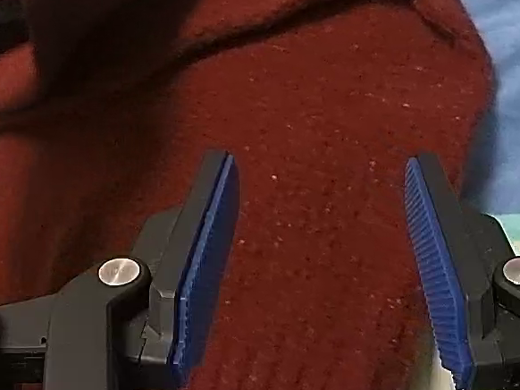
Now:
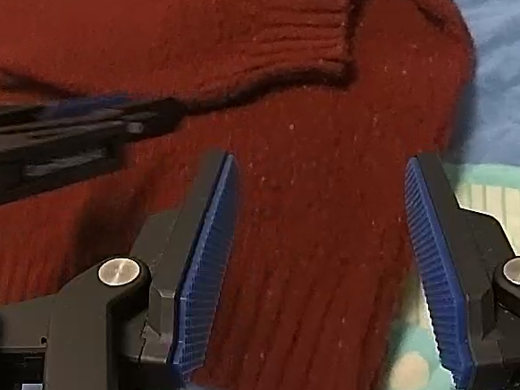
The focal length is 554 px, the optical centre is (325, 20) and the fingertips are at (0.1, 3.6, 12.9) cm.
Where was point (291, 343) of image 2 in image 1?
out of view
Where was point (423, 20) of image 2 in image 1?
[429, 35]
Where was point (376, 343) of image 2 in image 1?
out of view
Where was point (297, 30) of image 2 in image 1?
[282, 55]
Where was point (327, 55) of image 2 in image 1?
[316, 85]
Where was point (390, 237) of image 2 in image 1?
[390, 320]
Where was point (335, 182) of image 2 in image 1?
[327, 244]
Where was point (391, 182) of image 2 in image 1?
[393, 234]
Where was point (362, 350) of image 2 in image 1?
out of view
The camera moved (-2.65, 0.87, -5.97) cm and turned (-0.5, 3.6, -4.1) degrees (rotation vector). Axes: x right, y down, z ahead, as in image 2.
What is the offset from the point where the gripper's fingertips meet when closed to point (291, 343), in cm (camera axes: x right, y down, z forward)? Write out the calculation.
Match in image 1: out of view, so can't triangulate
Estimated depth ≈ 24.1 cm
Right of the camera ≈ -1.7 cm
Down from the camera ≈ 16.0 cm
From the fingertips = (right, down, depth) − fingertips = (-1.7, 16.0, 24.1) − (0.1, 3.6, 12.9) = (-1.8, 12.4, 11.2) cm
Between the fingers? no
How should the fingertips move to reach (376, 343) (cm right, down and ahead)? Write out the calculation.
Match in image 1: out of view, so can't triangulate
Estimated depth ≈ 22.4 cm
Right of the camera ≈ 2.4 cm
Down from the camera ≈ 14.9 cm
From the fingertips = (right, down, depth) − fingertips = (2.4, 14.9, 22.4) − (0.1, 3.6, 12.9) = (2.3, 11.3, 9.5) cm
Between the fingers? no
